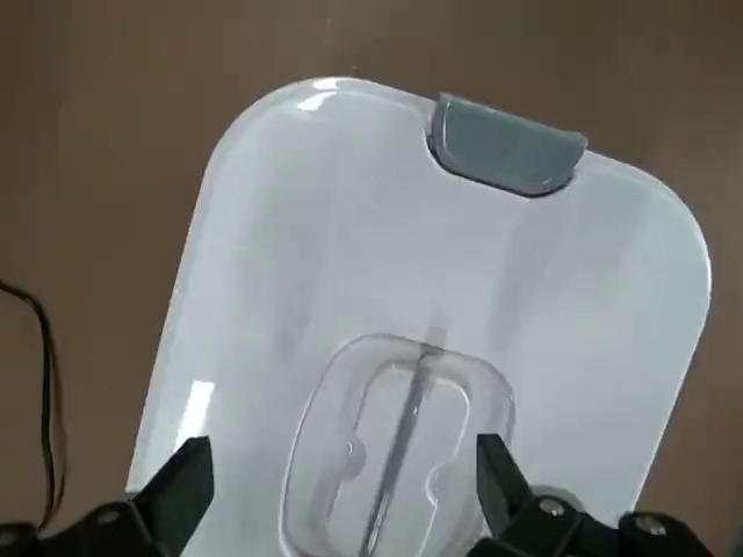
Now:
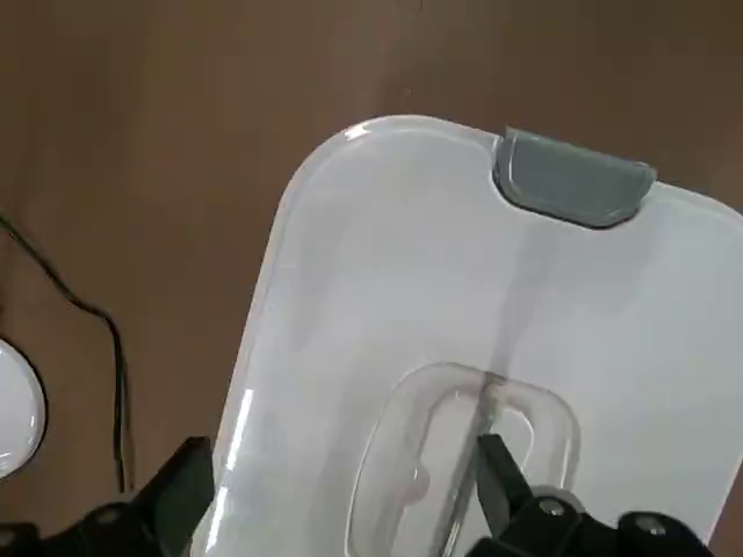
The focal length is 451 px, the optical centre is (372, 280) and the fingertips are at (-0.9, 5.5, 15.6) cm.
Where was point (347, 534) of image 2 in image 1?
[282, 513]
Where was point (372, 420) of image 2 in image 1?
[305, 394]
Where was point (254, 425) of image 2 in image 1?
[181, 401]
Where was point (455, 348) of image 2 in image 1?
[390, 319]
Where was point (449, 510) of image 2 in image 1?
[383, 482]
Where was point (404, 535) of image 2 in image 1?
[340, 511]
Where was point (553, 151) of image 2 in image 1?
[486, 117]
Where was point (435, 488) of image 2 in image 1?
[371, 462]
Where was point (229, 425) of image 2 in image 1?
[154, 403]
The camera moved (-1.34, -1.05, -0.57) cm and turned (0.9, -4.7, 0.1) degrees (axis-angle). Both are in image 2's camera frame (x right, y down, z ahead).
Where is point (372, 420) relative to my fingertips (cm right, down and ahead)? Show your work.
Same point in image 1: (305, 394)
Lens distortion: small
Corrected for the turn = (305, 394) rotated by (-0.9, 4.7, -0.1) degrees = (342, 401)
Parallax in x = 342 - 372 = -30 px
Pixels from centre = 342 - 372 = -30 px
Depth = (focal length * move right - pixels from centre * move ahead) / parallax = (451 * (-1.34) - (-30) * (-0.57)) / (-30) = (-604.34 - 17.1) / (-30) = -621.44 / (-30) = 20.7 cm
Right of the camera = (x - centre x) * depth / focal length = (372 - 372) * 20.7 / 451 = 0.0 cm
Down from the camera = (y - centre y) * depth / focal length = (420 - 280) * 20.7 / 451 = 6.4 cm
From the fingertips = (right, down, depth) - fingertips = (0.0, 6.4, 20.7) - (-0.9, 5.5, 15.6) = (0.9, 0.9, 5.1) cm
If I closed now, would that point be between the fingertips? no
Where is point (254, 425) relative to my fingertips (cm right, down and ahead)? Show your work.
Same point in image 1: (181, 401)
Lens distortion: small
Corrected for the turn = (181, 401) rotated by (-0.9, 4.7, -0.1) degrees = (223, 405)
Parallax in x = 223 - 254 = -31 px
Pixels from centre = 223 - 372 = -149 px
Depth = (focal length * move right - pixels from centre * move ahead) / parallax = (451 * (-1.34) - (-149) * (-0.57)) / (-31) = (-604.34 - 84.93) / (-31) = -689.27 / (-31) = 22.2 cm
Right of the camera = (x - centre x) * depth / focal length = (254 - 372) * 22.2 / 451 = -5.8 cm
Down from the camera = (y - centre y) * depth / focal length = (425 - 280) * 22.2 / 451 = 7.1 cm
From the fingertips = (right, down, depth) - fingertips = (-5.8, 7.1, 22.2) - (-0.9, 5.5, 15.6) = (-4.9, 1.6, 6.6) cm
If I closed now, would that point be between the fingertips? no
